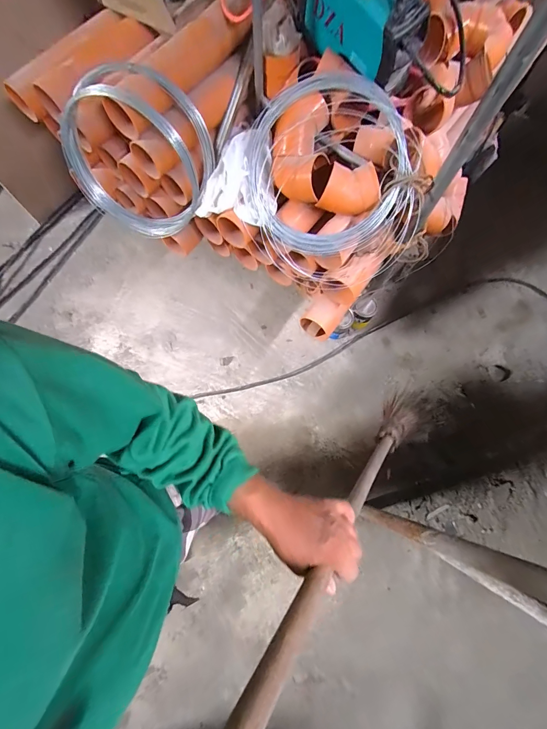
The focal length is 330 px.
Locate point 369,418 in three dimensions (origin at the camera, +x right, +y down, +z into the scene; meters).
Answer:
(0.378, 0.213, 1.295)

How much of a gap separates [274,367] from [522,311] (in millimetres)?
1152

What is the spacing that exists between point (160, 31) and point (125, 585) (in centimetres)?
139.2

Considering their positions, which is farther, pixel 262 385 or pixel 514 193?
pixel 514 193

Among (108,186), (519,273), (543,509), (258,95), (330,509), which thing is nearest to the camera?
(330,509)

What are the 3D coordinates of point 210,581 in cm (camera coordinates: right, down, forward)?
(-21.9, 75.9, 114.2)

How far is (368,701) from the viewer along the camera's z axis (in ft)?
3.483

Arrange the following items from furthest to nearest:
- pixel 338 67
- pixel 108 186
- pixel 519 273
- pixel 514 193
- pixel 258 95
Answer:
pixel 514 193
pixel 519 273
pixel 108 186
pixel 258 95
pixel 338 67

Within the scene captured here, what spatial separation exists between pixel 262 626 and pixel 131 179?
60.37 inches

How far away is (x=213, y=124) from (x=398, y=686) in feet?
6.284

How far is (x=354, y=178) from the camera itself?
88.3 centimetres

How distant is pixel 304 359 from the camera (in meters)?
1.388

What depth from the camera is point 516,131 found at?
1.791m

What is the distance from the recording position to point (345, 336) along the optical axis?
1418 mm

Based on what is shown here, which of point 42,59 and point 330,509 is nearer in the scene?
point 330,509

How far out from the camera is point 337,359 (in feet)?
4.547

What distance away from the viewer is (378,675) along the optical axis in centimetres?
109.0

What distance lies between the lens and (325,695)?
1.055m

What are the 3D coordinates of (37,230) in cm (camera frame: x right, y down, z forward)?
(-107.1, -61.1, 149.3)

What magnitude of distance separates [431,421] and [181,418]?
122.2cm

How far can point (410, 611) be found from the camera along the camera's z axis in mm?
1163

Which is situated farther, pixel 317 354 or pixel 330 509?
pixel 317 354

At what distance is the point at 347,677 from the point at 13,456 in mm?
1412
